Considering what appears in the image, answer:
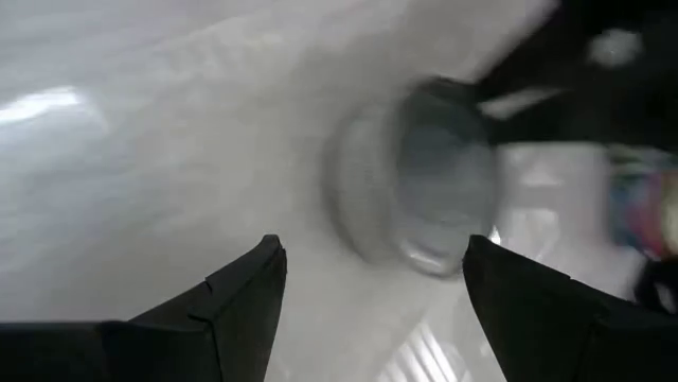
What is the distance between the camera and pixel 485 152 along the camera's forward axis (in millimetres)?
167

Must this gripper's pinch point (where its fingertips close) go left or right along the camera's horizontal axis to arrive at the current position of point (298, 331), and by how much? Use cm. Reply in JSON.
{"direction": "left", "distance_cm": 2.9}

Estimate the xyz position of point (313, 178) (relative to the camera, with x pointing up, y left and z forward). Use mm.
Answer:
(7, 13, 151)

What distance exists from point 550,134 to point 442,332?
0.395 ft

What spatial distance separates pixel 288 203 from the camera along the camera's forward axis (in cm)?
14.4

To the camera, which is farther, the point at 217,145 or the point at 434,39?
the point at 434,39

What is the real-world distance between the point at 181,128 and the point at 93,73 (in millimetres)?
30

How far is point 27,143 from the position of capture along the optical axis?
97mm

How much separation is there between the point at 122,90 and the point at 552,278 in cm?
13.4

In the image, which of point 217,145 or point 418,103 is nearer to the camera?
point 217,145

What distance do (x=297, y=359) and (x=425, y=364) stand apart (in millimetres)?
82

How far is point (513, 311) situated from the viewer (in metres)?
0.08

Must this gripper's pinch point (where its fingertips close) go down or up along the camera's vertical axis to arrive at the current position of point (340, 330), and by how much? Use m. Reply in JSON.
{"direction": "down", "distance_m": 0.043}

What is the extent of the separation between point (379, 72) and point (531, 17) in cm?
17.8

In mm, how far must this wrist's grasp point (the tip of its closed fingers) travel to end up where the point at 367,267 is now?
60

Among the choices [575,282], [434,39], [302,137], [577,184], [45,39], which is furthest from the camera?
[577,184]

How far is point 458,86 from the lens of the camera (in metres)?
0.17

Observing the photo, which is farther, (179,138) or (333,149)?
(333,149)

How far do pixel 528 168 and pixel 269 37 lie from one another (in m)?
0.21

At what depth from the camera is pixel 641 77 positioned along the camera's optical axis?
12.3cm

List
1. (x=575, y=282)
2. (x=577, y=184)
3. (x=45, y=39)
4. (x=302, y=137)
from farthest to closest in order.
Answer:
(x=577, y=184), (x=302, y=137), (x=45, y=39), (x=575, y=282)

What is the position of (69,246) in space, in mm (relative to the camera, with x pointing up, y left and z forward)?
(-16, 82, 102)

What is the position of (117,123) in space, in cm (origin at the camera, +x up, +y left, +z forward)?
(2.3, 7.3, 11.0)

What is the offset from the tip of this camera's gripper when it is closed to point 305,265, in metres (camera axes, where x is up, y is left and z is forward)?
(-0.012, 0.026, 0.038)

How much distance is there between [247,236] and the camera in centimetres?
13.3

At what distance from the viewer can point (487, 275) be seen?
0.09 meters

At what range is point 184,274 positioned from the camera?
12.0 centimetres
